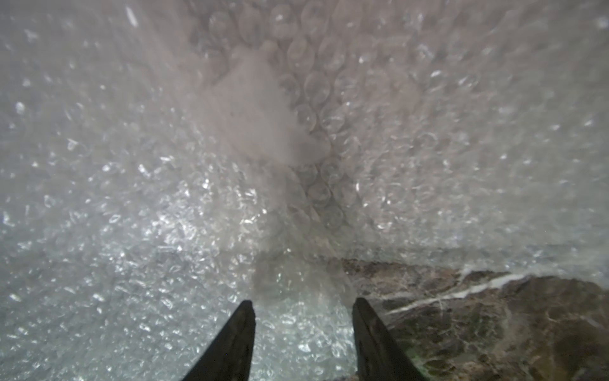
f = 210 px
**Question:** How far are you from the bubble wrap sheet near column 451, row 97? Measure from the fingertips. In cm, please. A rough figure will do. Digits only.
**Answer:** 10

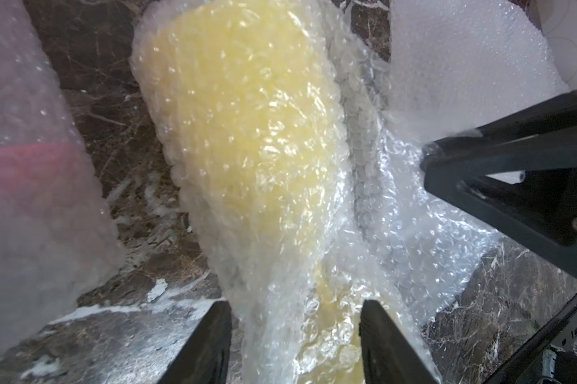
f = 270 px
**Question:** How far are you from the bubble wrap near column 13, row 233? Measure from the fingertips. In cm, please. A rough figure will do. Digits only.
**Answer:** 9

